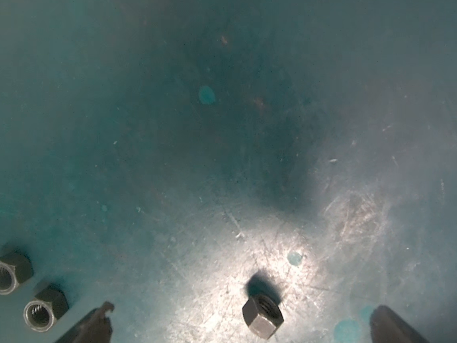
(1) If you extend the line from the dark nut at (263, 318) through the black nut at (45, 308) beyond the black nut at (45, 308), does it keep heading left or right horizontally? Return JSON.
Solution: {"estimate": "left"}
(2) When shrinking the frame from the left edge only, which survives the crop longest, the black nut at (45, 308) or the dark nut at (263, 318)? Return JSON.
Solution: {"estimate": "the dark nut"}
